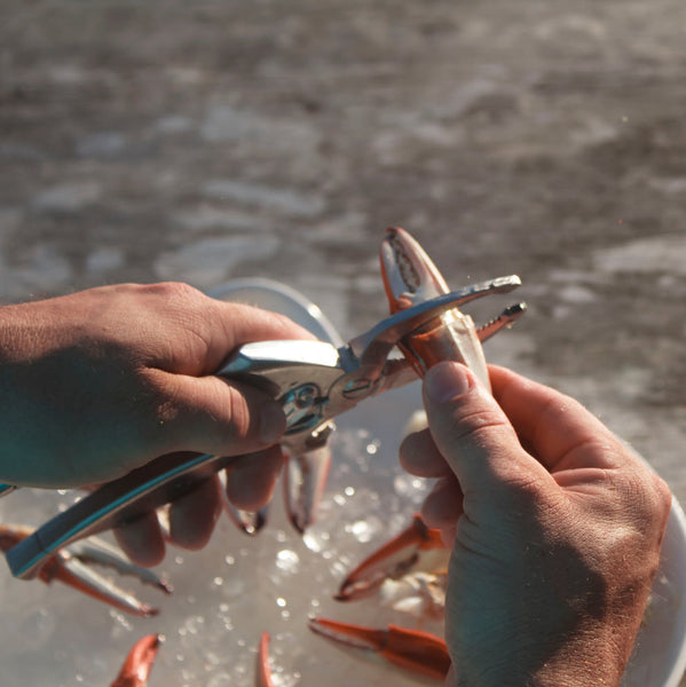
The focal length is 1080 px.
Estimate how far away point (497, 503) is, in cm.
33.6
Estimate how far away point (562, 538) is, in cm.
33.4
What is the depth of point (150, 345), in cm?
36.8
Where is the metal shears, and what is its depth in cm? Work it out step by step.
Pixel: (299, 399)
Edge pixels: (10, 563), (519, 279)
Span in pixels = sqrt((519 - 10)^2 + (563 - 279)^2) = 583 px
True span ≈ 20.7 cm
Depth = focal length * true span / span in pixels = 1080 * 20.7 / 583 = 38.3 cm
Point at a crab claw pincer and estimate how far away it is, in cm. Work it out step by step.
Pixel: (391, 645)
Edge pixels: (309, 622), (449, 662)
Span in pixels = sqrt((449 - 309)^2 + (662 - 622)^2) = 146 px
True span ≈ 5.4 cm
Depth = focal length * true span / span in pixels = 1080 * 5.4 / 146 = 39.9 cm
